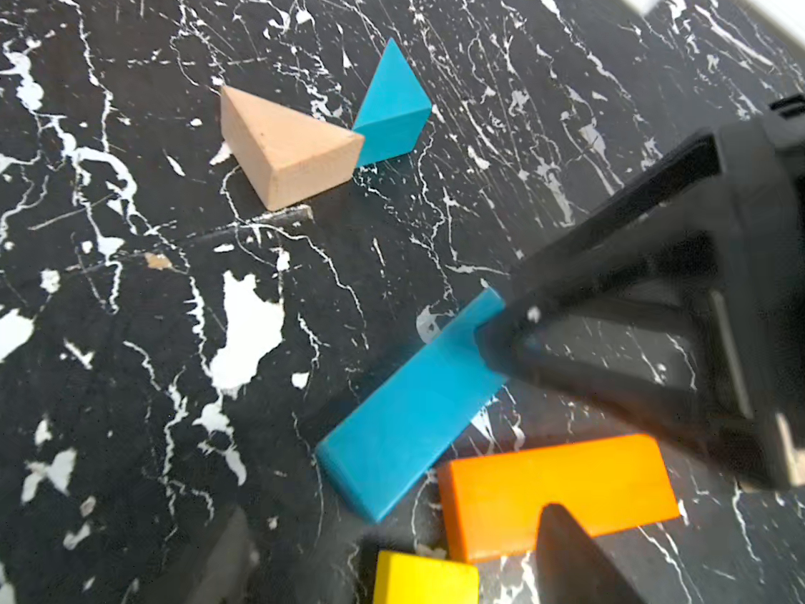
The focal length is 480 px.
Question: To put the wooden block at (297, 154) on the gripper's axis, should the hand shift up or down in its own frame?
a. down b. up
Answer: b.

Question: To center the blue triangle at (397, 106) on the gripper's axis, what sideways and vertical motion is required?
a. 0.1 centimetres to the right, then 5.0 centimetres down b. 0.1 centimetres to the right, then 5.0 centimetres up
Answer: b.

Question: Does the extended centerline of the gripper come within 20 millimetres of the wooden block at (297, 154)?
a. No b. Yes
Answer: a.

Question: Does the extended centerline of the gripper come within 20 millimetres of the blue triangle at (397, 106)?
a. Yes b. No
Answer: b.

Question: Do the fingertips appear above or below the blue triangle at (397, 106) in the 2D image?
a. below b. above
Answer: a.

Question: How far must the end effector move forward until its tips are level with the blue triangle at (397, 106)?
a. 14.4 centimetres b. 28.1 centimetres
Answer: a.

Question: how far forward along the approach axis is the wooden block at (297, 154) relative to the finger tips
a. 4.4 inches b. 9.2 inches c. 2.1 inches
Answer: a.

